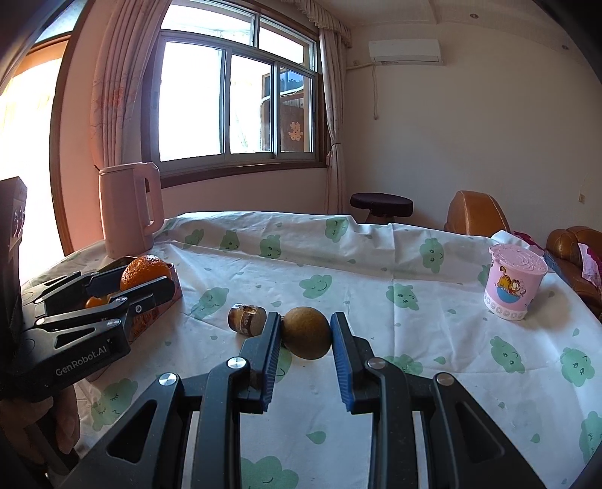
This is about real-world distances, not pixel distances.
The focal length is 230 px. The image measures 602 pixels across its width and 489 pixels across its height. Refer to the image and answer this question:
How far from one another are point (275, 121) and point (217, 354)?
6.310 feet

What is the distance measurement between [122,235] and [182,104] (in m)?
1.164

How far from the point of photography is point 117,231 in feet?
1.307

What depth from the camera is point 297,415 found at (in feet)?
0.490

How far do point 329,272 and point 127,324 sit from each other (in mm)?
303

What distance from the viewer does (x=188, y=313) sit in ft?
0.868

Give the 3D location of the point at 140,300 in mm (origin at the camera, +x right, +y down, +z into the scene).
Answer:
(-105, 27, 121)

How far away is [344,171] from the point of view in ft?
7.522

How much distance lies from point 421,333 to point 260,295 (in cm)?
20.9

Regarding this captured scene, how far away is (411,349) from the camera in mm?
204

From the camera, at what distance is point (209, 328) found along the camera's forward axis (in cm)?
24.0

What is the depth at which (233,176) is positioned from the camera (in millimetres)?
1446

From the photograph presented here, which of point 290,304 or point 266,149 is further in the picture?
point 266,149

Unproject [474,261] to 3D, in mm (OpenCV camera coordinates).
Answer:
(295, 4, 319)

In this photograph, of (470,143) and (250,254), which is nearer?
(250,254)

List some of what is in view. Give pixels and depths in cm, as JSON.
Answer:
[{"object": "mandarin", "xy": [145, 273], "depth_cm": 14.0}, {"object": "brown cut fruit", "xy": [247, 320], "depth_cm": 22.2}, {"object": "brown kiwi", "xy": [307, 333], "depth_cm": 10.8}]

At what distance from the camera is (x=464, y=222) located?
3.390 ft

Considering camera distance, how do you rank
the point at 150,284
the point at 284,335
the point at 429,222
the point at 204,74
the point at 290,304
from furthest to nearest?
the point at 429,222 → the point at 204,74 → the point at 290,304 → the point at 150,284 → the point at 284,335
